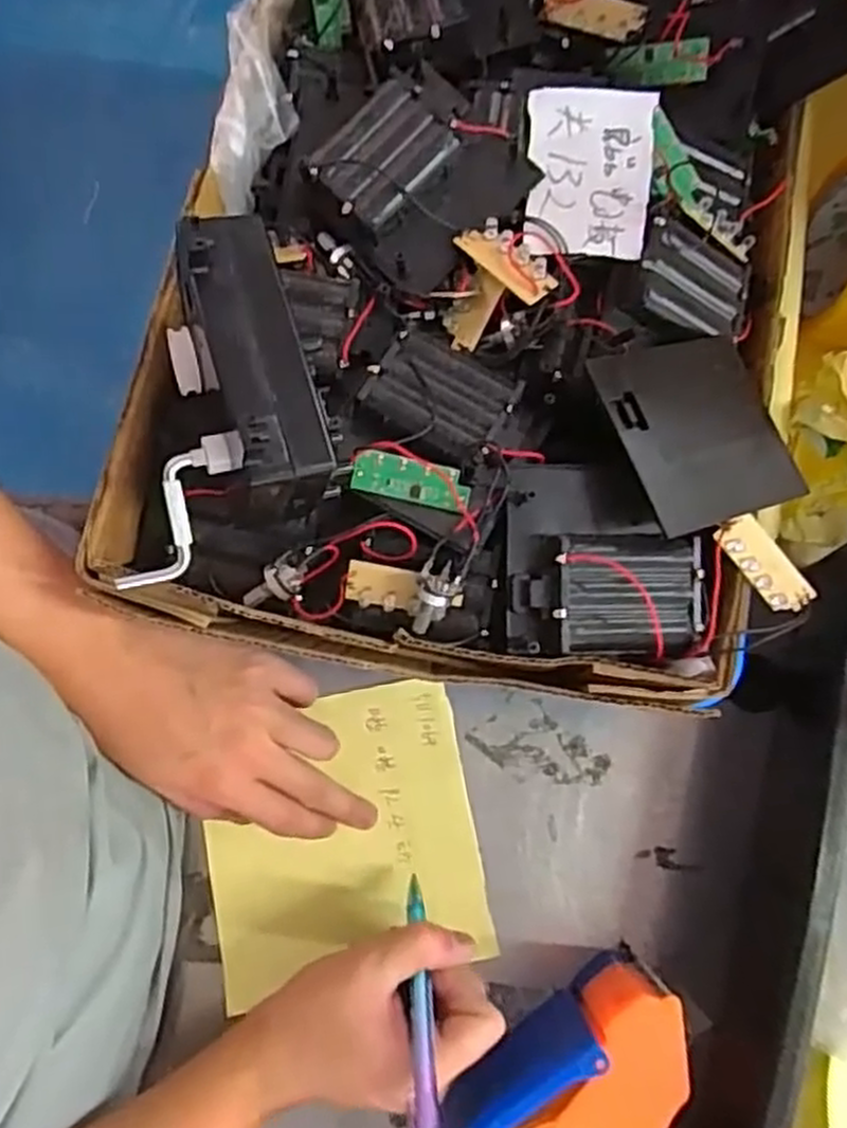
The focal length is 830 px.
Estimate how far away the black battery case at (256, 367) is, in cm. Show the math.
Edge pixels: (209, 218), (291, 479)
Actual span ≈ 9.3 cm
Span in the image = √((291 − 209)² + (479 − 218)²) = 274 px
Distance = focal length × actual span ÷ span in the image = 830 × 9.3 ÷ 274 = 28.2 cm
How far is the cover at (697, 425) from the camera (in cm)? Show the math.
Edge pixels: (633, 344), (719, 526)
Actual span ≈ 8.2 cm
Span in the image = √((719 − 633)² + (526 − 344)²) = 201 px
Distance = focal length × actual span ÷ span in the image = 830 × 8.2 ÷ 201 = 33.9 cm
